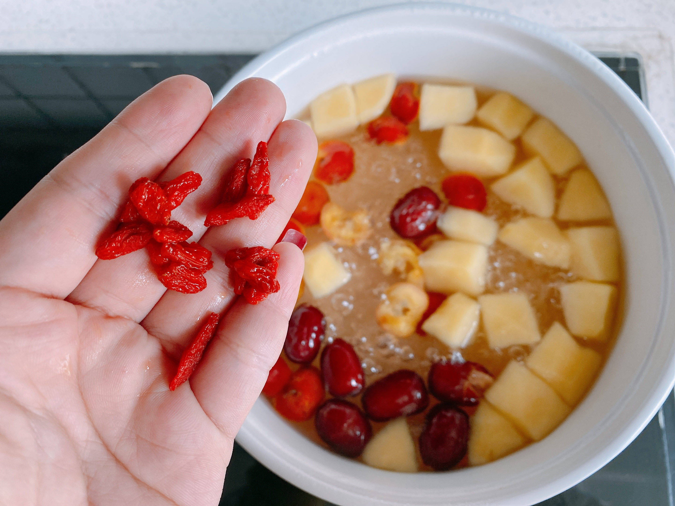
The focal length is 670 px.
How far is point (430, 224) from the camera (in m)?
0.213
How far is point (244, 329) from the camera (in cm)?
16.4
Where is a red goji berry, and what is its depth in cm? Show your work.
Position in the image: (194, 351)
Endpoints: (171, 390), (216, 313)
Size in pixels = √((216 − 171)² + (390 − 313)²) = 89 px
True size ≈ 2.2 cm
Distance = focal length × true size ÷ size in pixels = 670 × 2.2 ÷ 89 = 16.6 cm
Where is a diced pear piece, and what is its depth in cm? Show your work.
Position in the image: (527, 401)
Endpoints: (498, 377), (557, 426)
Size in pixels = √((557 − 498)² + (426 − 377)²) = 77 px
True size ≈ 2.2 cm
Distance = focal length × true size ÷ size in pixels = 670 × 2.2 ÷ 77 = 19.1 cm
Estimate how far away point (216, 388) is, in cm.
15.9
